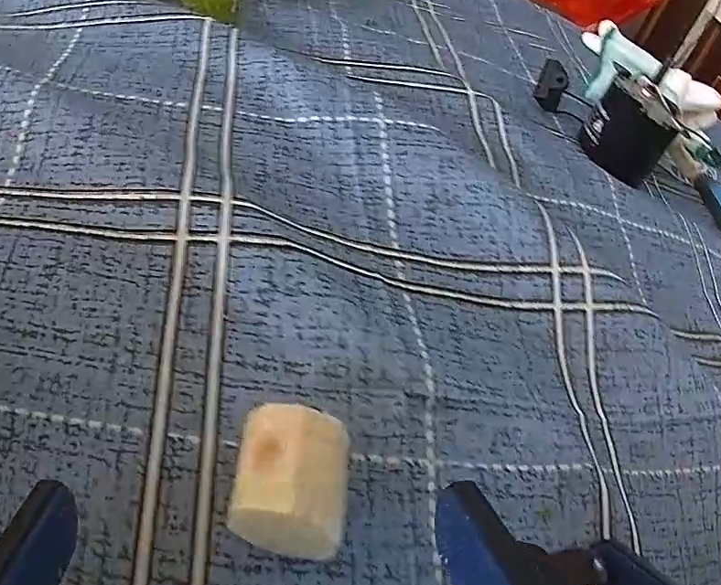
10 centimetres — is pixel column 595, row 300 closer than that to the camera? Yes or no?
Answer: no
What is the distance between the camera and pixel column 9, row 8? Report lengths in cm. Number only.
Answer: 25
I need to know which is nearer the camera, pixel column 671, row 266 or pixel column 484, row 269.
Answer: pixel column 484, row 269
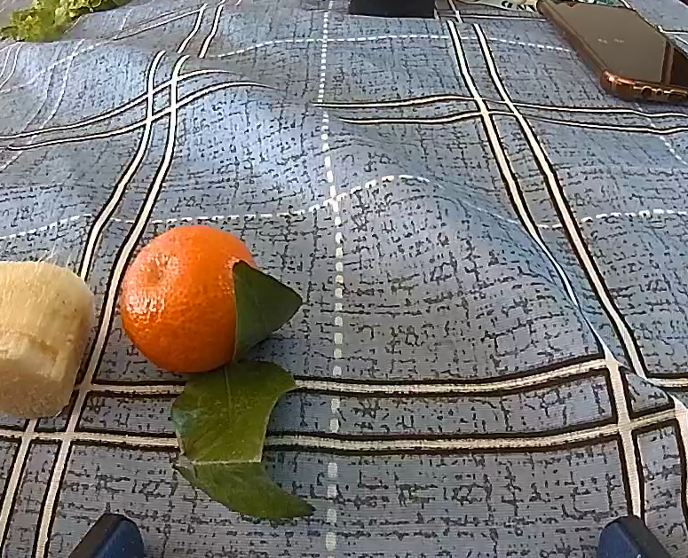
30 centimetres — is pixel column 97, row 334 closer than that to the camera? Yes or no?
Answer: yes
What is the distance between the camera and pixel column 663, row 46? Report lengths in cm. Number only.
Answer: 27
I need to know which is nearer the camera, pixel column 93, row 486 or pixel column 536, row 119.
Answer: pixel column 93, row 486
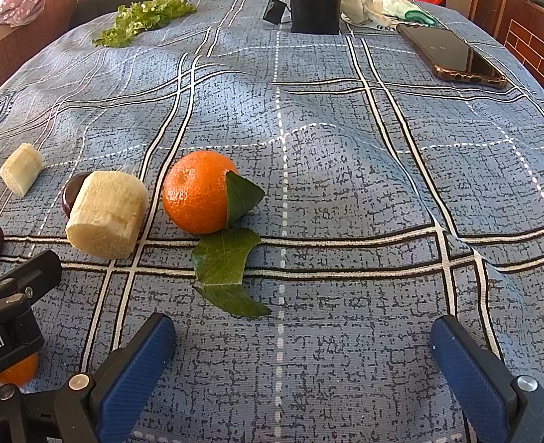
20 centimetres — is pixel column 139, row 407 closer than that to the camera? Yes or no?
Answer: yes
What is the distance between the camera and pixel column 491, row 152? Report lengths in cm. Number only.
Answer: 15
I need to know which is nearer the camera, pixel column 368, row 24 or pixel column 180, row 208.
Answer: pixel column 180, row 208
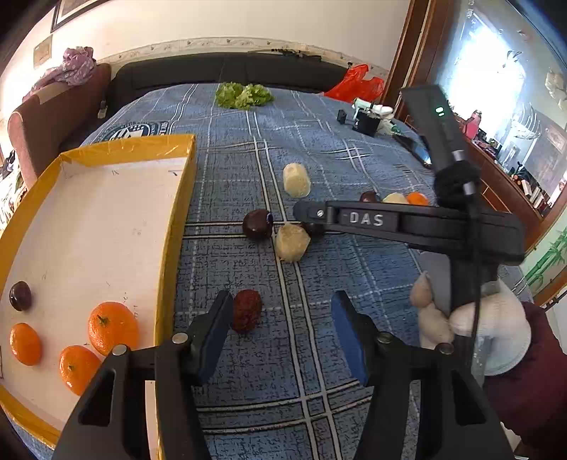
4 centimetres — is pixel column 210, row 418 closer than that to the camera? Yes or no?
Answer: no
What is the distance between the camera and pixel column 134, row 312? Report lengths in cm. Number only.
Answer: 13
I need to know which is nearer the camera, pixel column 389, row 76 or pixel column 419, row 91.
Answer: pixel column 419, row 91
